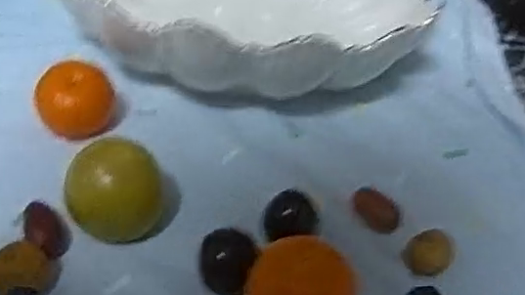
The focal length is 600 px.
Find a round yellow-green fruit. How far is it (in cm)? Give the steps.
Pixel: (111, 189)
Edge pixels: (92, 141), (136, 241)
Size in the image = sqrt((136 - 92)^2 + (241 - 141)^2) = 109 px
Real size: about 5.0 cm
Depth = focal length * real size / size in the image = 600 * 5.0 / 109 = 27.5 cm
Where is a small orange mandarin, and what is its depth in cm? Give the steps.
Pixel: (72, 99)
Edge pixels: (38, 119), (112, 82)
Size in the image = sqrt((112 - 38)^2 + (119 - 82)^2) = 83 px
Real size: about 4.6 cm
Depth = focal length * real size / size in the image = 600 * 4.6 / 83 = 33.3 cm
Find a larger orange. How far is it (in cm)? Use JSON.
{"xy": [300, 289], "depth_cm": 22.7}
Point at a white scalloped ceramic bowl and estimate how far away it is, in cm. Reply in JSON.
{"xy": [249, 3], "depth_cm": 50.4}
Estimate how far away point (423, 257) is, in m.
0.27
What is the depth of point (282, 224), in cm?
27.7
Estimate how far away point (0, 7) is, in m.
0.48
